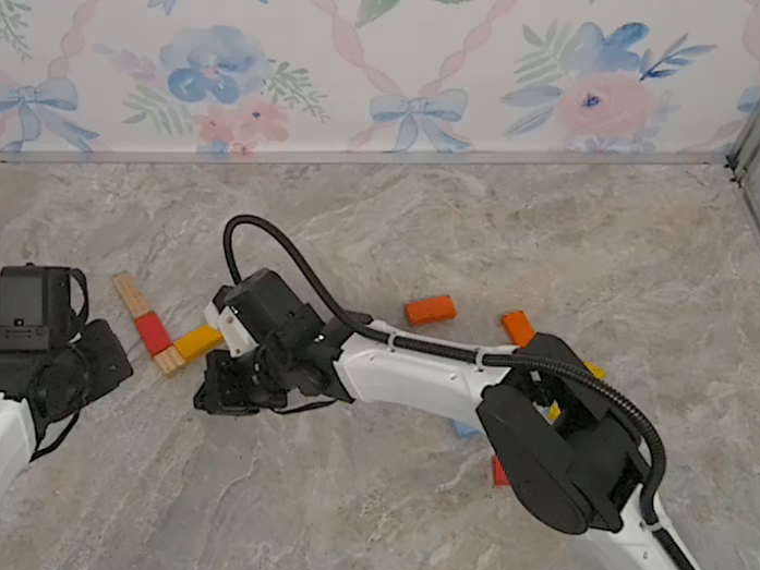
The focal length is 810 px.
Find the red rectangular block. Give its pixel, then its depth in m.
(153, 334), 1.035 m
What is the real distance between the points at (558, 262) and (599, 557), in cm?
54.5
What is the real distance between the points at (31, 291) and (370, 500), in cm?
45.4
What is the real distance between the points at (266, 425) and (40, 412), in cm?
39.5
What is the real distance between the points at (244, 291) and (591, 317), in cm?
50.2
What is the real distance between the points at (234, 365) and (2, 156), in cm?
60.6
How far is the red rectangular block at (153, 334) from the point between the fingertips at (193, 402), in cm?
11.7
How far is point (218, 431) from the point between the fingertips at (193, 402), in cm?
4.5
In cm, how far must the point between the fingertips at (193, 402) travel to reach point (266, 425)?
9.1
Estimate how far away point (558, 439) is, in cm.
59.6
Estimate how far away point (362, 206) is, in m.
1.182
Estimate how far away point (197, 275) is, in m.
1.099
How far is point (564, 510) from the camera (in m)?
0.590
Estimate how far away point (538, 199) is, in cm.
119.1
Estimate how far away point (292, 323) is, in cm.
81.6
